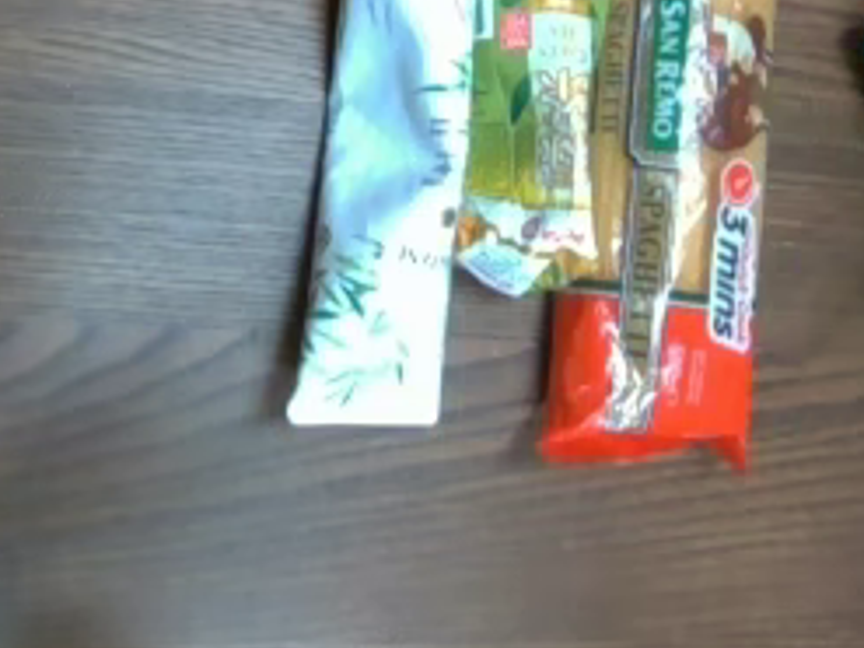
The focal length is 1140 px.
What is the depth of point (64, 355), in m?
0.430
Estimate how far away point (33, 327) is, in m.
0.428
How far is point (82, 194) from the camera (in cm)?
43.6
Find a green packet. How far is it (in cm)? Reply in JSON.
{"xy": [526, 246], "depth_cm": 42.8}
